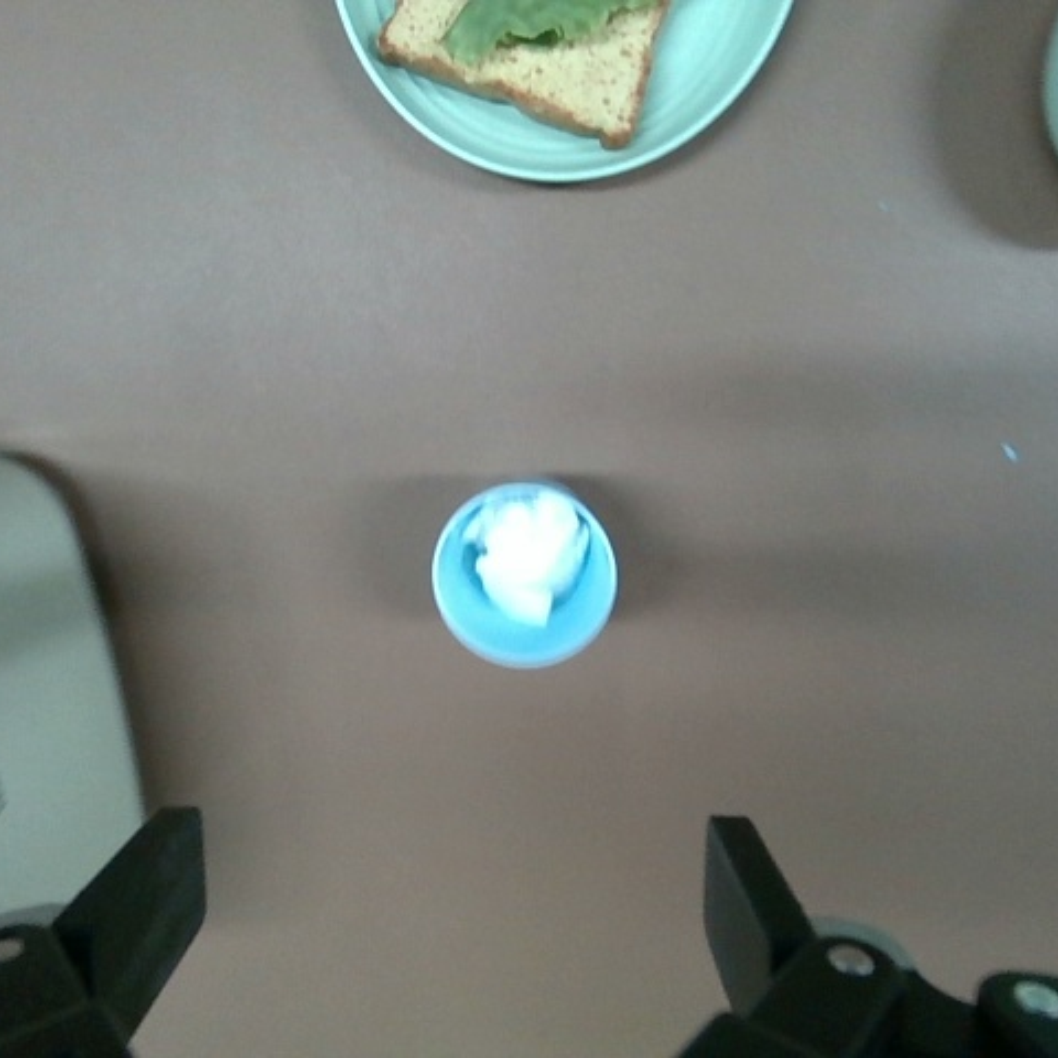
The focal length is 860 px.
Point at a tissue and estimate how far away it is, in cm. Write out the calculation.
Location: (530, 538)
Edges: (490, 599), (562, 493)
Size in pixels = √((562 - 490)² + (599 - 493)²) = 128 px
Real size ≈ 6.0 cm
Depth = focal length × real size / size in pixels = 860 × 6.0 / 128 = 40.3 cm
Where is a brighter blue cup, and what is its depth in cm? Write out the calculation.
Location: (505, 640)
Edges: (524, 481), (524, 666)
Size in pixels = 666 - 481 = 185 px
Real size ≈ 8.4 cm
Depth = focal length × real size / size in pixels = 860 × 8.4 / 185 = 39.0 cm
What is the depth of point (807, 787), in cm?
46.1
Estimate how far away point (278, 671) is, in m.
0.466
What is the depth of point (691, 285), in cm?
40.1
